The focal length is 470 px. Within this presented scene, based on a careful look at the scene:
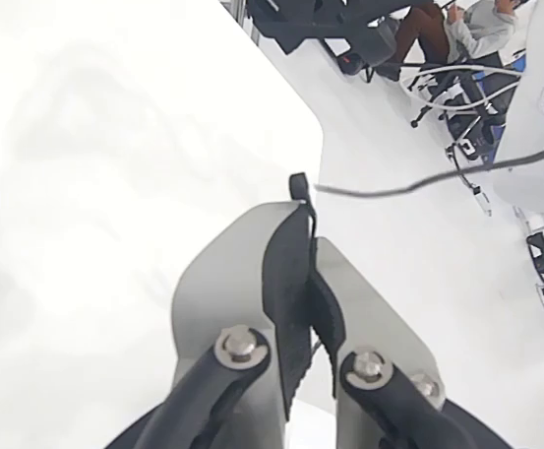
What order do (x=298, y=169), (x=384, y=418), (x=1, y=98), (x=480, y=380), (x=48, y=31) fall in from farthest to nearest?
(x=480, y=380), (x=298, y=169), (x=48, y=31), (x=1, y=98), (x=384, y=418)

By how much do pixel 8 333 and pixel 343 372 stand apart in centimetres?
24.5

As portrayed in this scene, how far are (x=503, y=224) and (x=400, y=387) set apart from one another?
5199 millimetres

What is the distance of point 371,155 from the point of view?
2936 mm

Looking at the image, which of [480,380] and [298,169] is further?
[480,380]

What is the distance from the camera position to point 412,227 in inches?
118.26

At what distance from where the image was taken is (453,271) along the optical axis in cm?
325.0

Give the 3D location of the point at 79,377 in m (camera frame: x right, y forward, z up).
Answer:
(-0.116, 0.286, -0.093)

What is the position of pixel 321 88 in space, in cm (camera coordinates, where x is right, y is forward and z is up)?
(29.2, 275.6, 79.5)

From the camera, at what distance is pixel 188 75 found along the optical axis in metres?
0.502

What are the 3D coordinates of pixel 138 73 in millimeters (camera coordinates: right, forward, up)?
(-122, 440, 138)

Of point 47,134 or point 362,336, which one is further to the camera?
point 47,134

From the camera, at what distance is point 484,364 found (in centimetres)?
298.4

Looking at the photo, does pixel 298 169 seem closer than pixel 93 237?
No

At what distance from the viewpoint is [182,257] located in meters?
0.390

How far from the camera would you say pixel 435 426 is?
73 millimetres

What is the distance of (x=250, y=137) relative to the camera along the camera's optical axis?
546mm

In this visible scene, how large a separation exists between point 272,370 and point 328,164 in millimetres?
2430

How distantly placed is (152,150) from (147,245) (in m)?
0.094

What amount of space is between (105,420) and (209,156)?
10.49 inches

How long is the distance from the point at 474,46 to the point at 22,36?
3.398 metres

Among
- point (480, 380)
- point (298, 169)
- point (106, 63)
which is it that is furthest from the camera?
point (480, 380)

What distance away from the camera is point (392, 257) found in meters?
2.621
